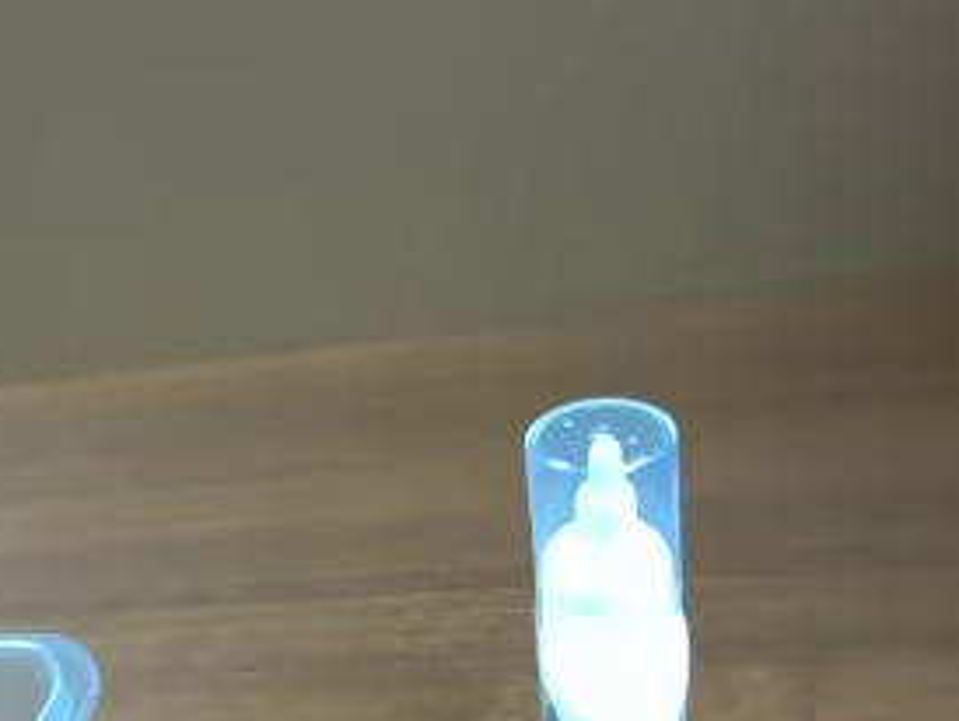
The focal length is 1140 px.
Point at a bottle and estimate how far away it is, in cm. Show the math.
Pixel: (582, 502)
Edges: (544, 692), (688, 685)
Size in pixels = √((688 − 544)² + (692 − 685)²) = 144 px
Physical size ≈ 2.8 cm
Distance = focal length × physical size / size in pixels = 1140 × 2.8 / 144 = 22.2 cm
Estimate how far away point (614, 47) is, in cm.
52.2
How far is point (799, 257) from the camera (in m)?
0.569
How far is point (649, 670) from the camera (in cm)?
21.7
